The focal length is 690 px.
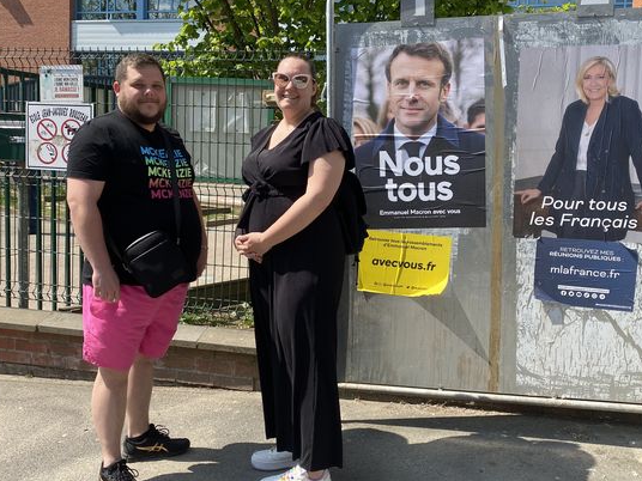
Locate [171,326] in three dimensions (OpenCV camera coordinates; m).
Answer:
(-0.73, 0.42, 3.38)

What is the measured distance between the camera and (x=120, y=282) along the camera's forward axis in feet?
10.1

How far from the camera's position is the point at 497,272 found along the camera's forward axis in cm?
374

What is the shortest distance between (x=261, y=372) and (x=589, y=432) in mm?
1956

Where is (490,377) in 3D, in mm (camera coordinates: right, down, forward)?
(932, 754, 3818)

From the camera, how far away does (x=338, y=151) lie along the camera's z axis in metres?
3.01

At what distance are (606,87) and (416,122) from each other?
973 mm

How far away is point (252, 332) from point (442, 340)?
1414 mm

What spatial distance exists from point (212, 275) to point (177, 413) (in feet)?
4.61

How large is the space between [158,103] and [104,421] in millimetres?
1476

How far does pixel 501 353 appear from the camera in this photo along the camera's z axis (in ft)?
12.4

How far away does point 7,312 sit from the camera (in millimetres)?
5000

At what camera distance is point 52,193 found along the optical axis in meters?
5.04

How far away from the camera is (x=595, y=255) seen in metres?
3.59

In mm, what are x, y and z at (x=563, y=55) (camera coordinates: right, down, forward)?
(1245, -951, 3540)

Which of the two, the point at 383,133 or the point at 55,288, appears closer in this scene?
the point at 383,133

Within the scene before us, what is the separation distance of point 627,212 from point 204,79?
2880 mm

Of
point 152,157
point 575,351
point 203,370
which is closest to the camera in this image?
point 152,157

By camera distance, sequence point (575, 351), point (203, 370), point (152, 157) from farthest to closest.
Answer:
point (203, 370)
point (575, 351)
point (152, 157)

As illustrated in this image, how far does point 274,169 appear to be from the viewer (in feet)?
10.1

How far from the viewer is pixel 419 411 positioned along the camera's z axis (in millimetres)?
4295

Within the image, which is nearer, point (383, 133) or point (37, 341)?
point (383, 133)
